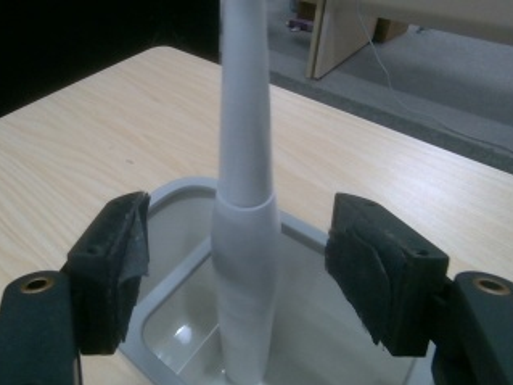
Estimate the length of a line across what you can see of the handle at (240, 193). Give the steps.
Actual size ≈ 1.6 cm
Opposite edges: (216, 193), (274, 193)
Size in the image = 274 - 216 = 58 px
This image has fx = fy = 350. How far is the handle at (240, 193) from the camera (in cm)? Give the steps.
Distance from the camera = focal length * actual size / size in the image = 350 * 1.6 / 58 = 9.7 cm
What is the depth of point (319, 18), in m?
1.440
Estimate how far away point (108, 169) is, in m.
0.338
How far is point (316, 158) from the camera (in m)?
0.335
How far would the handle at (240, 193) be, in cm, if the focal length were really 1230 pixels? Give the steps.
Distance from the camera = focal length * actual size / size in the image = 1230 * 1.6 / 58 = 33.9 cm
